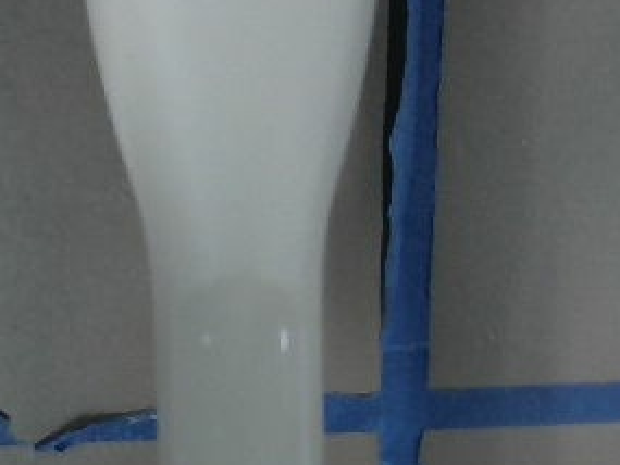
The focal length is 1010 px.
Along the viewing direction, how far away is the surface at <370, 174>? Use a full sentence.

From the viewpoint of this photo, the surface at <370, 174> is 199 mm away.

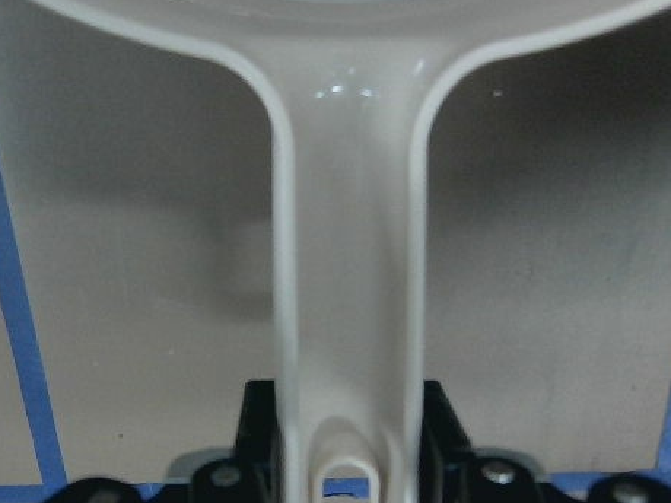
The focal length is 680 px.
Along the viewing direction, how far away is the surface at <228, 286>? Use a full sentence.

From the viewpoint of this photo, the surface at <228, 286> is 228 mm away.

